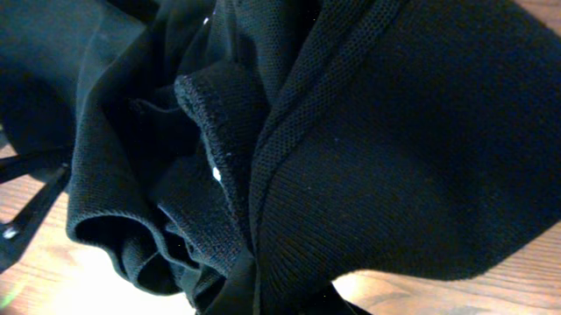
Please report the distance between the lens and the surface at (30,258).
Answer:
32.6 cm
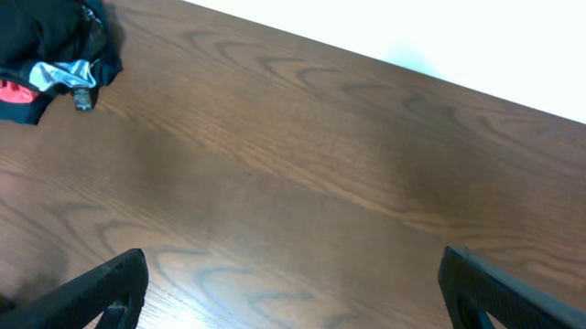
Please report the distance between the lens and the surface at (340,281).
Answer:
51.6 cm
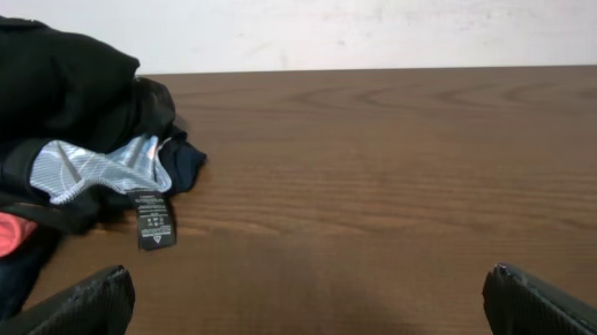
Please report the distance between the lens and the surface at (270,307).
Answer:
26.5 cm
